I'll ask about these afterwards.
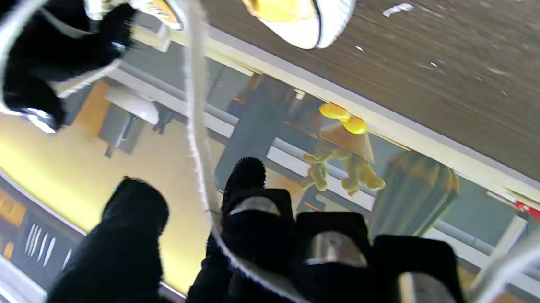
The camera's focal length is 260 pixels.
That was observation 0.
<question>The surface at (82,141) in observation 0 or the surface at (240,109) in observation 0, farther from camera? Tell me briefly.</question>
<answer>Looks like the surface at (82,141) in observation 0.</answer>
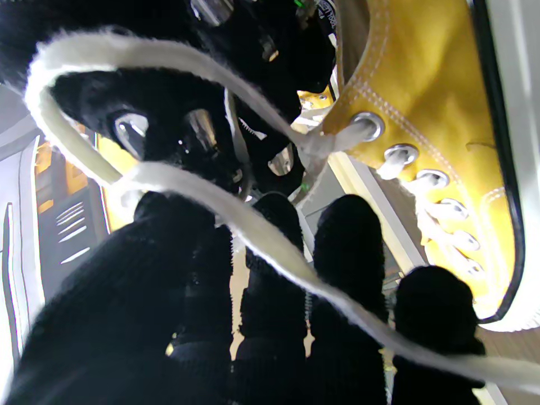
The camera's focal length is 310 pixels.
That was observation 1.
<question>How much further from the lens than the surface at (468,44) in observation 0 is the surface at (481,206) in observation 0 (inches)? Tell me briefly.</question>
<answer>9.2 inches.</answer>
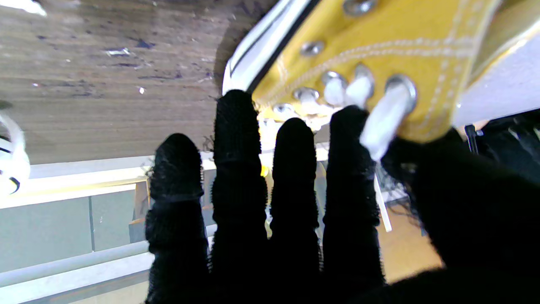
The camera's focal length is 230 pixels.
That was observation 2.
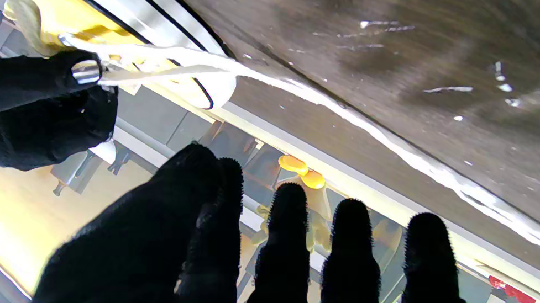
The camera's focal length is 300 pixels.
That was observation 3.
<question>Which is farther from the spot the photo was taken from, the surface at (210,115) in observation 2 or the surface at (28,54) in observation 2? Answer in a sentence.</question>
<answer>My answer is the surface at (210,115) in observation 2.</answer>
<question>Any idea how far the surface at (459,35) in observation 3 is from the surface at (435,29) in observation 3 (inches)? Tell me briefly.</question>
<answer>0.3 inches</answer>
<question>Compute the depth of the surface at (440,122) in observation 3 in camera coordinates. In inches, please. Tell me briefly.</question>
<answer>Estimated at 5.7 inches.</answer>
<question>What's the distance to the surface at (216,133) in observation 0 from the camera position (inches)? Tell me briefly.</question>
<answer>Approximately 21.0 inches.</answer>
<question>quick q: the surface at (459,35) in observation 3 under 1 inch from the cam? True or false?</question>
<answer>false</answer>
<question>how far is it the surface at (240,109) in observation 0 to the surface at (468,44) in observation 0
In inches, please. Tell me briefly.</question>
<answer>Around 15.3 inches, point to point.</answer>
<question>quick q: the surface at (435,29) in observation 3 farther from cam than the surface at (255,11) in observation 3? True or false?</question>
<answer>false</answer>
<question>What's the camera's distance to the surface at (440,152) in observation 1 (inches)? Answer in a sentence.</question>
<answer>It's 4.0 inches away.</answer>
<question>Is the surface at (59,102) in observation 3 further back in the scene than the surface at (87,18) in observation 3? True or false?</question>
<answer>true</answer>
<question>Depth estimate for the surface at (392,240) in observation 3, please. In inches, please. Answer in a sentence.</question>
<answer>It's about 18.3 inches away.</answer>
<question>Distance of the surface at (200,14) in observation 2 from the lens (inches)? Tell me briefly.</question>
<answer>3.4 inches or so.</answer>
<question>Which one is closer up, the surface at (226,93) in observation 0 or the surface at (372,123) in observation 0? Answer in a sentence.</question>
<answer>The surface at (372,123) in observation 0 is closest.</answer>
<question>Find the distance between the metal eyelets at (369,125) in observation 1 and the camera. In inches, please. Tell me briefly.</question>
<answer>Roughly 4.1 inches from the viewpoint.</answer>
